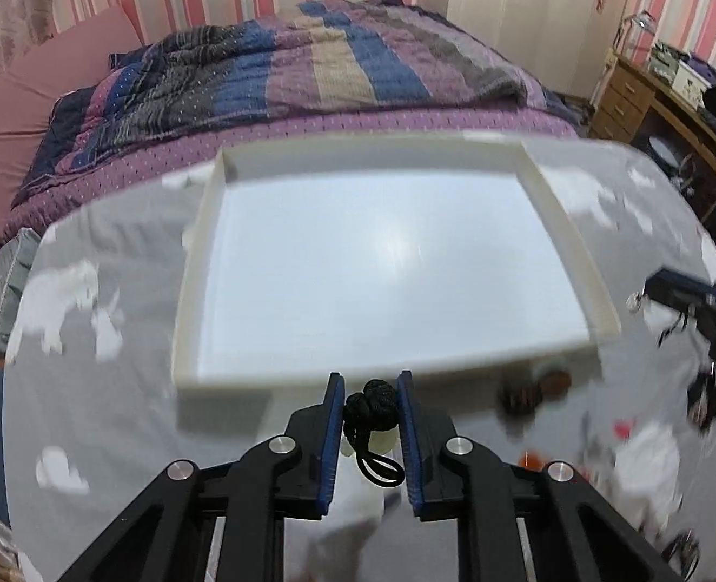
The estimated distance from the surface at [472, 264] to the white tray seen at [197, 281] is 225 millimeters.
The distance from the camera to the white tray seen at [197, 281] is 241 millimeters.
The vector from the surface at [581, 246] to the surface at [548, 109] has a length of 1035 millimeters.
